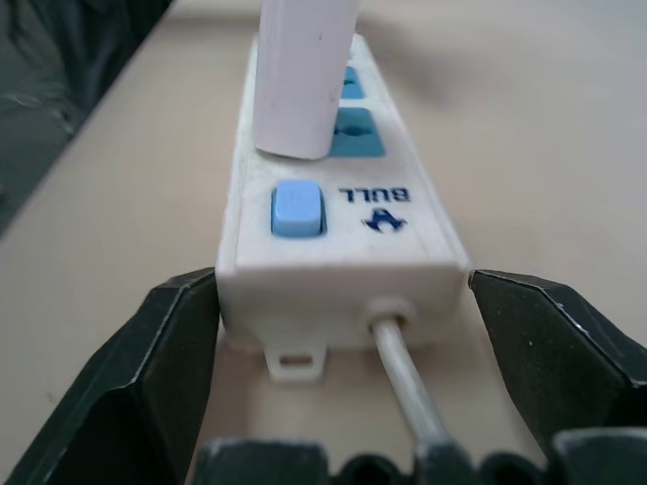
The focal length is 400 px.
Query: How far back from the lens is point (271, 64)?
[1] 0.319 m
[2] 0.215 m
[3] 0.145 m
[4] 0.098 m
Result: 4
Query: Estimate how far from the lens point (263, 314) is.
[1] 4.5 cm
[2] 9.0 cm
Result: 2
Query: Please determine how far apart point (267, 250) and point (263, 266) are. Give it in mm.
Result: 5 mm
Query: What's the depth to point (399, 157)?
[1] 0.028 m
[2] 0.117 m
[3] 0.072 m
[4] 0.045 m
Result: 2
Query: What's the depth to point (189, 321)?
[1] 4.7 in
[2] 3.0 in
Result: 2
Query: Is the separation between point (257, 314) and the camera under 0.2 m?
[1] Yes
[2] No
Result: 1
